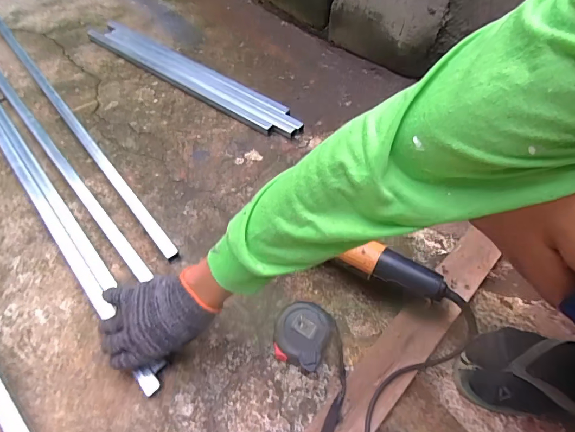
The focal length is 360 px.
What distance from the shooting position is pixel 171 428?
442 mm

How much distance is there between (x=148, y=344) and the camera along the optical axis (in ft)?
1.35

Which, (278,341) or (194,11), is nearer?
(278,341)

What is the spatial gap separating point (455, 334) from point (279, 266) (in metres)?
0.32

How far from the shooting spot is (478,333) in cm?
50.6

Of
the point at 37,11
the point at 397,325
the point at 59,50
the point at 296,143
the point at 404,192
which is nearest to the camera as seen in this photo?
the point at 404,192

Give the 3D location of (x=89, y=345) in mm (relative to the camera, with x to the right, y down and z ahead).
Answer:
(-270, 177, 497)

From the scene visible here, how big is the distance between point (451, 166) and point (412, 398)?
355 mm

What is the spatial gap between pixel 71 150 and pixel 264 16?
0.67 metres

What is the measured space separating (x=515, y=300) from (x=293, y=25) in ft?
2.88

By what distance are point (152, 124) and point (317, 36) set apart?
0.51m

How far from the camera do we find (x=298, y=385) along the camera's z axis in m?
0.48

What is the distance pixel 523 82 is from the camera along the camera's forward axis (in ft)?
0.65

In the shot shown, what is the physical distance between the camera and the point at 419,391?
1.559 ft

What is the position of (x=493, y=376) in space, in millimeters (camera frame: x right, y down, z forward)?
(259, 201, 456)

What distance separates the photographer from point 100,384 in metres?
0.47

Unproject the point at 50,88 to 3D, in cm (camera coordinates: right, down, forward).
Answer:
(-52.9, -28.4, 81.3)

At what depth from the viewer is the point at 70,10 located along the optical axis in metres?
1.04

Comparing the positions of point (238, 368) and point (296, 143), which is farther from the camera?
point (296, 143)

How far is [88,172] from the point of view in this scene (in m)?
0.69

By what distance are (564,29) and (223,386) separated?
0.48 metres

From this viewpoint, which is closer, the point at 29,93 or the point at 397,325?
the point at 397,325

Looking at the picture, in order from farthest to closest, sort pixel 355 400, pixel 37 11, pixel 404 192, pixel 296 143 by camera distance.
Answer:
pixel 37 11, pixel 296 143, pixel 355 400, pixel 404 192
